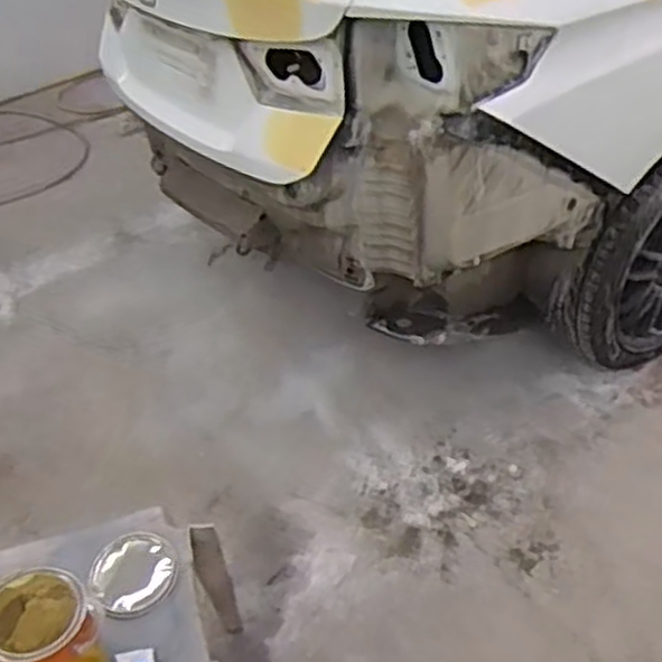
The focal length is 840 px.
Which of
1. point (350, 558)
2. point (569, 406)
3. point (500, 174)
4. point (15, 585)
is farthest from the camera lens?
point (569, 406)

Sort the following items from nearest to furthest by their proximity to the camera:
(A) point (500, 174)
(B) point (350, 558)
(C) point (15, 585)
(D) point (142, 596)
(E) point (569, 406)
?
1. (C) point (15, 585)
2. (D) point (142, 596)
3. (A) point (500, 174)
4. (B) point (350, 558)
5. (E) point (569, 406)

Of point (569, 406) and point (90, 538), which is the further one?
point (569, 406)

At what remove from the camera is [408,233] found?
5.977 feet

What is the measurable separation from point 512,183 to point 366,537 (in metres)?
0.88

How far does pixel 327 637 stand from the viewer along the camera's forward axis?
181.9 centimetres

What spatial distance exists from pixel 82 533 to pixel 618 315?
1435 millimetres

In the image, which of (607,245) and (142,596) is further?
(607,245)

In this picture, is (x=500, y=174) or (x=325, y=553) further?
(x=325, y=553)

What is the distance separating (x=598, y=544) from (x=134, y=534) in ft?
3.53

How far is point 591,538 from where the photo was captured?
76.46 inches

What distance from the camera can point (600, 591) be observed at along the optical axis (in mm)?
1820

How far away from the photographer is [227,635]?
1871 millimetres

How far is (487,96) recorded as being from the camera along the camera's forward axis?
1653 mm

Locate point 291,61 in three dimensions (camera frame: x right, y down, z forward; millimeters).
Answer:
(-83, -555, 1768)

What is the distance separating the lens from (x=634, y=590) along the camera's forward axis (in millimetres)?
1821

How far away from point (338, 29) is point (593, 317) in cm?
97.3

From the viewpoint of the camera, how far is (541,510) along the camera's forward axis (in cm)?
202.8

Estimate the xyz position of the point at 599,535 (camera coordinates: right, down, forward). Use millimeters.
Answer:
(624, 477, 1947)

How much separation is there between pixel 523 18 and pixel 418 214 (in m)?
0.42

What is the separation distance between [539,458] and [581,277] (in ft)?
1.53

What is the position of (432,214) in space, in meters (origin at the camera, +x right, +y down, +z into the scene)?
(0.212, -0.242, 1.788)

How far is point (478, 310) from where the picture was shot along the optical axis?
2.12 m
